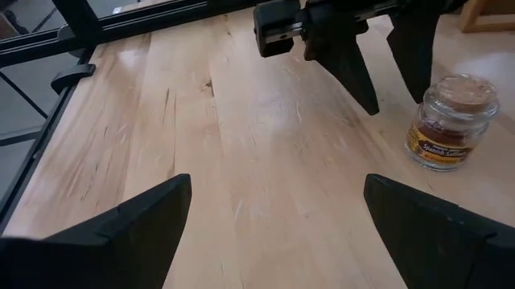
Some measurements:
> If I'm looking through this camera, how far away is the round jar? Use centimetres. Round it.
About 16 cm from the camera.
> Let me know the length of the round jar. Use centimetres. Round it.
It's 6 cm long.
